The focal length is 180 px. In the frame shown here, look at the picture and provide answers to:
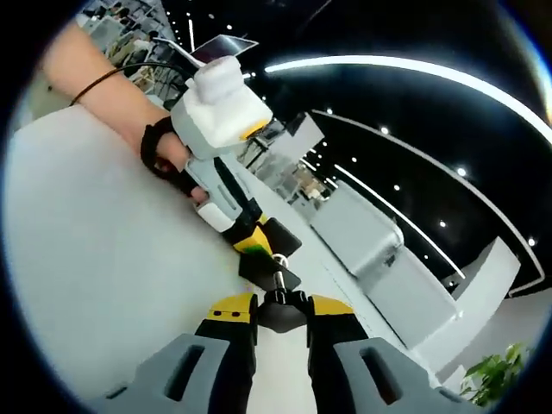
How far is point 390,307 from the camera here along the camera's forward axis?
0.531 meters

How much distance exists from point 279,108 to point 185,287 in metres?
2.033

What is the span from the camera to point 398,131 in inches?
106.16

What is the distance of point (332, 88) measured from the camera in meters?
3.243

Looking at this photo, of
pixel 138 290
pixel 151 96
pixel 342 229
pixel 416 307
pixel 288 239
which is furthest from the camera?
pixel 342 229

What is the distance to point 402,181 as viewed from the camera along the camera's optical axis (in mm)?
3703

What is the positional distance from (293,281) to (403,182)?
4.561 meters

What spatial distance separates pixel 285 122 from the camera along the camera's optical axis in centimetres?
188.3

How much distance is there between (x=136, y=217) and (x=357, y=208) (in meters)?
0.807

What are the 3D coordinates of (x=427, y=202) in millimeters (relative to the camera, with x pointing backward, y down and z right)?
(-3243, -130, 3250)

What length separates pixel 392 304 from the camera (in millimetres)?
532

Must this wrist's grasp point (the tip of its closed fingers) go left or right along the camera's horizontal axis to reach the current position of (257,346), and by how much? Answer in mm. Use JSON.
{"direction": "left", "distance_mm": 30}

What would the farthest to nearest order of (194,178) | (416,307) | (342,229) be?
(342,229), (416,307), (194,178)

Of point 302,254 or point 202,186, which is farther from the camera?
point 302,254

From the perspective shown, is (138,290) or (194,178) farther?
(194,178)

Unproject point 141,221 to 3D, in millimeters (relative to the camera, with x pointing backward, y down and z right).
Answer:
(-100, 9, -102)

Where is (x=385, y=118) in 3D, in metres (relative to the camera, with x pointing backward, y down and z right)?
(-2.733, -1.670, 1.882)

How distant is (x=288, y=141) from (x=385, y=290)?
427.2 cm

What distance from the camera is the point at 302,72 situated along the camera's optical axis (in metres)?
3.412

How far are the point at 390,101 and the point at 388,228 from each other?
111.58 inches

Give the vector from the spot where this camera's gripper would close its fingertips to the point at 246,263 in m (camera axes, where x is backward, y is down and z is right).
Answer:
(-0.036, -0.003, -0.048)

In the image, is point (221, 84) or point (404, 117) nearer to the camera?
point (221, 84)

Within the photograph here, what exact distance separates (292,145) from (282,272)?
4618 millimetres

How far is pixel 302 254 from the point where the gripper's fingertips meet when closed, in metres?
0.267

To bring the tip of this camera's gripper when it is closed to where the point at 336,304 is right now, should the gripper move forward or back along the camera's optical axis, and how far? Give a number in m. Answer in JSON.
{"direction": "back", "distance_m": 0.042}

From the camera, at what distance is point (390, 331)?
0.437 m

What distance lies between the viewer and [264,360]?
0.293ft
